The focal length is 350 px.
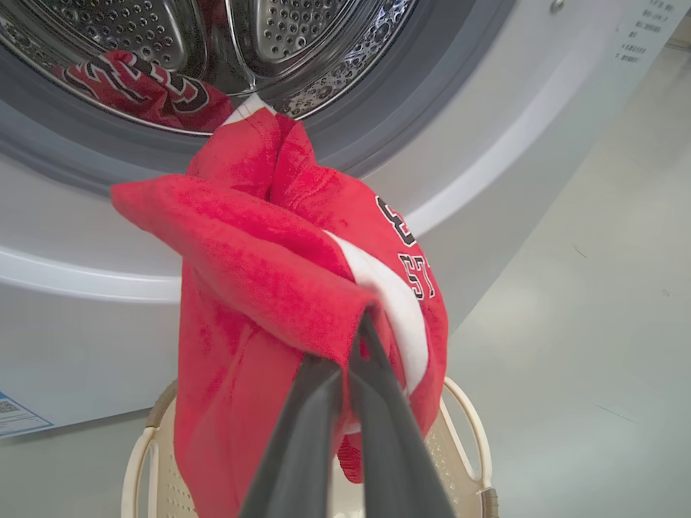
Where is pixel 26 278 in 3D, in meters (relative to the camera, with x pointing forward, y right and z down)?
(0.209, -0.199, 0.013)

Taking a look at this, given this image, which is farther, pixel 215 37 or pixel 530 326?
pixel 530 326

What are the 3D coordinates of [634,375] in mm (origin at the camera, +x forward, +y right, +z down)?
(563, 465, 189)

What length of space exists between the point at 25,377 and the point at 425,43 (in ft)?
1.305

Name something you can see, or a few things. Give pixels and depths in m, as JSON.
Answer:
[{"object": "perforated steel drum", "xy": [282, 36], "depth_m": 0.238}]

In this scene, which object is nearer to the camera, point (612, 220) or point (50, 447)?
point (50, 447)

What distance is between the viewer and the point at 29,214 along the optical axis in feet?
0.632

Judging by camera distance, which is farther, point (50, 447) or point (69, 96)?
point (50, 447)

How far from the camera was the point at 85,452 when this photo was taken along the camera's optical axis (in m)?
0.368

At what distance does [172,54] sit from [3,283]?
179 mm

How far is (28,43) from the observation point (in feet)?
0.630

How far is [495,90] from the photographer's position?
0.230 meters

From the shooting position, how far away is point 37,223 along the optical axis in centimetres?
19.9

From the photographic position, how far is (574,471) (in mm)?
446

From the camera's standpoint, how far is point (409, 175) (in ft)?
0.874

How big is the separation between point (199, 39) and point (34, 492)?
0.458 meters

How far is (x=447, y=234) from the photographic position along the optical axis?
12.27 inches

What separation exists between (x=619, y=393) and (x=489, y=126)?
521 mm
